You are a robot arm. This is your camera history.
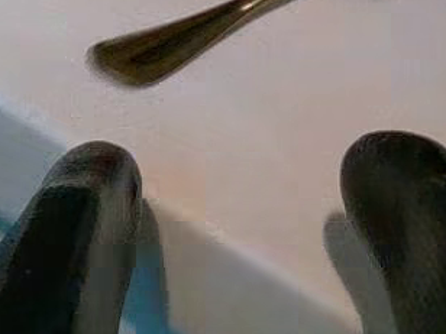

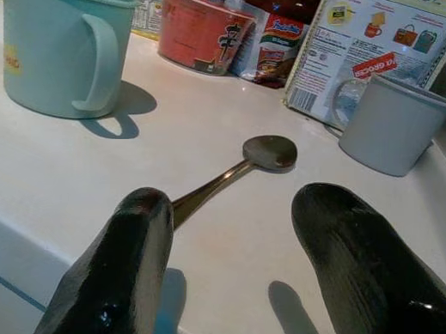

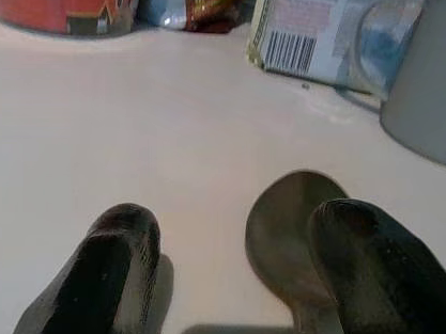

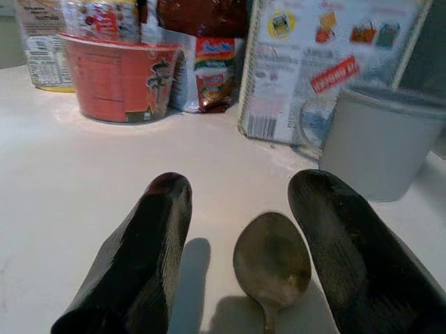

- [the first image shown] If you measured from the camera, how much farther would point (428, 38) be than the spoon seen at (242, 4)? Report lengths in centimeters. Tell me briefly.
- About 3.6 cm further away.
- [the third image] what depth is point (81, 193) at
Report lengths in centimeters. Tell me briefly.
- Maybe 15.3 cm.
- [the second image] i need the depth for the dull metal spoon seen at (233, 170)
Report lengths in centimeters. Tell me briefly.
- The depth is 24.5 cm.
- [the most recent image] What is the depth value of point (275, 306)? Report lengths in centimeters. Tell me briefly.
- About 13.1 cm from the camera.
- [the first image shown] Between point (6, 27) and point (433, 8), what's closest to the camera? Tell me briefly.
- Point (6, 27) is nearer the lens.
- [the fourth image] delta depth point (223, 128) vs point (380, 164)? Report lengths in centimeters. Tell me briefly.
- Depth difference is 12.2 cm.
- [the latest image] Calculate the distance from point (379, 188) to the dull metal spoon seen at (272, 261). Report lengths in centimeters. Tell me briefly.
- approx 13.8 cm
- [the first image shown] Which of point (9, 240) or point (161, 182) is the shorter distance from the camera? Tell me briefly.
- Going with point (9, 240).
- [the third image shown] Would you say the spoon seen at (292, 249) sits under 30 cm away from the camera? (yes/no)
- Yes.
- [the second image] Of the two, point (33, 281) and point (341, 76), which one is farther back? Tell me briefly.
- Point (341, 76) lies farther out.
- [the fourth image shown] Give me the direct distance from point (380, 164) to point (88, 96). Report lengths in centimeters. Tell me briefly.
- Around 29.1 cm, point to point.
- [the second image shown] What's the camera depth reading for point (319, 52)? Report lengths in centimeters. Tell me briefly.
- About 42.2 cm from the camera.
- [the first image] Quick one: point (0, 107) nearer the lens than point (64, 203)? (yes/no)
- No.
